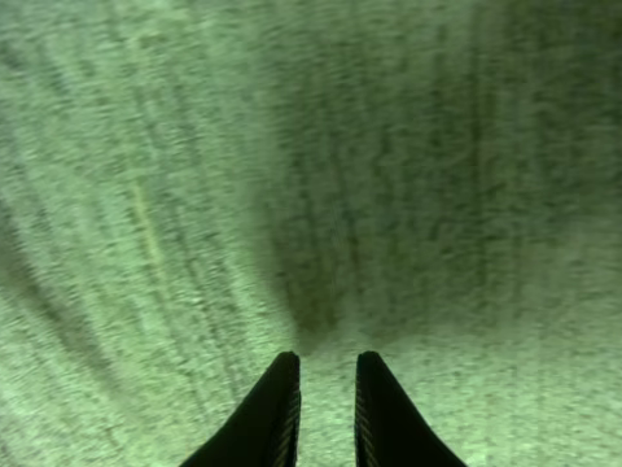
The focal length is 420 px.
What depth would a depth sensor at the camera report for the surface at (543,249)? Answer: 95 mm
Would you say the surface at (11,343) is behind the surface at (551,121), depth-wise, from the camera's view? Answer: Yes
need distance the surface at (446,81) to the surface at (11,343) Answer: 120 mm
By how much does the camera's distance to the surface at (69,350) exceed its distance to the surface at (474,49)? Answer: 27 mm
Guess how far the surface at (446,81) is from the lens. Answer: 83 mm
